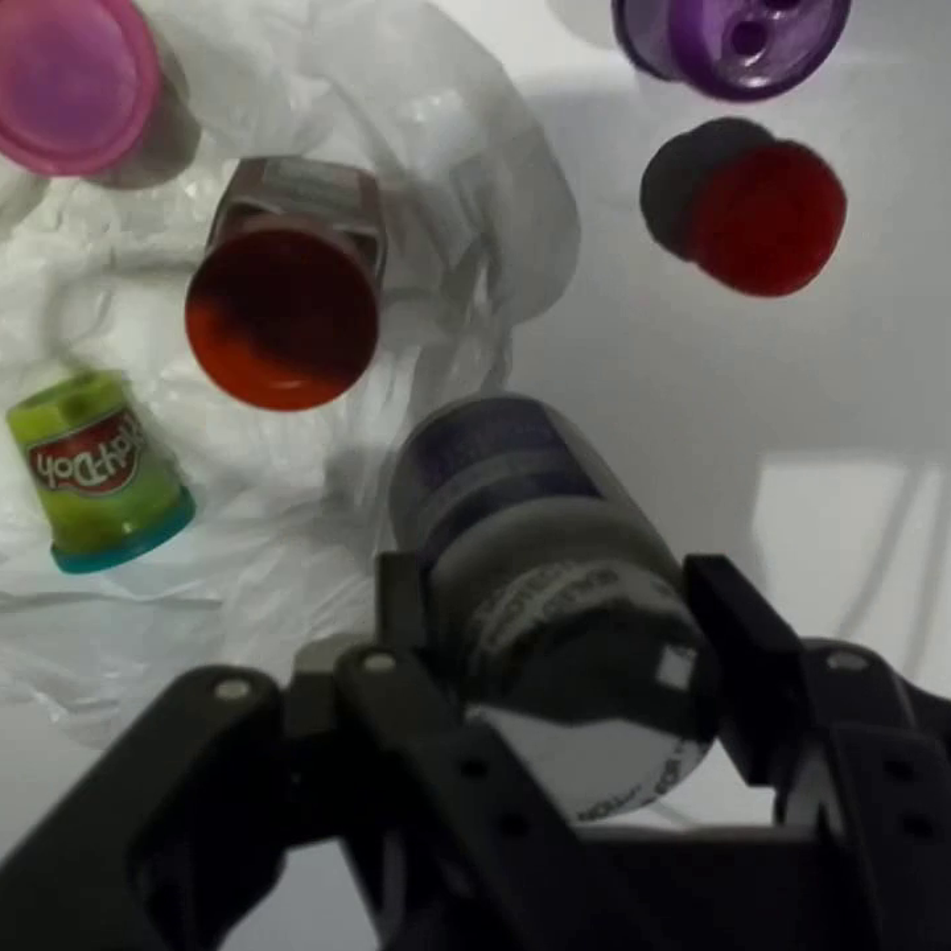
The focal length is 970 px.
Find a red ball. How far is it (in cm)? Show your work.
Location: (765, 226)
Edge pixels: (709, 178), (828, 258)
Size in pixels = sqrt((828 - 709)**2 + (258 - 178)**2) = 143 px
Actual size ~ 4.2 cm
Depth = focal length * actual size / size in pixels = 970 * 4.2 / 143 = 28.5 cm
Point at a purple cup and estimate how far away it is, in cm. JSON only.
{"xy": [49, 57], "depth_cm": 24.0}
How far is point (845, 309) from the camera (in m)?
0.336
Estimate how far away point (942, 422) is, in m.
0.359
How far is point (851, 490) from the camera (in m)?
0.373
